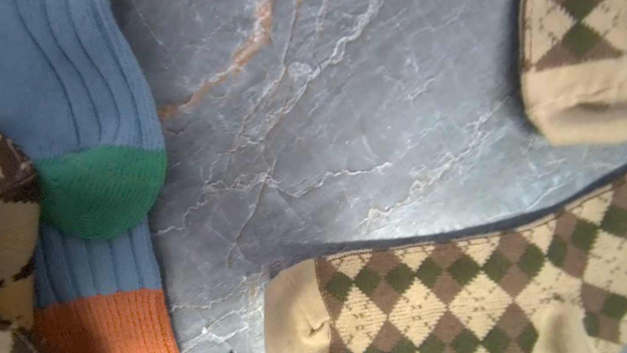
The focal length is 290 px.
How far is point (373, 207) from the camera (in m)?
0.141
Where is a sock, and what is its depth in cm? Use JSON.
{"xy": [609, 6], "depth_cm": 12.5}
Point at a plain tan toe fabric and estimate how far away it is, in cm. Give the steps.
Position in the image: (297, 321)
Endpoints: (264, 335), (330, 334)
Size in pixels = √((330 - 264)² + (335 - 334)²) = 66 px
Actual size ≈ 3.2 cm
Distance = focal length · actual size / size in pixels = 290 · 3.2 / 66 = 14.1 cm
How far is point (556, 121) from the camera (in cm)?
13.1
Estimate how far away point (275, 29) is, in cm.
12.8
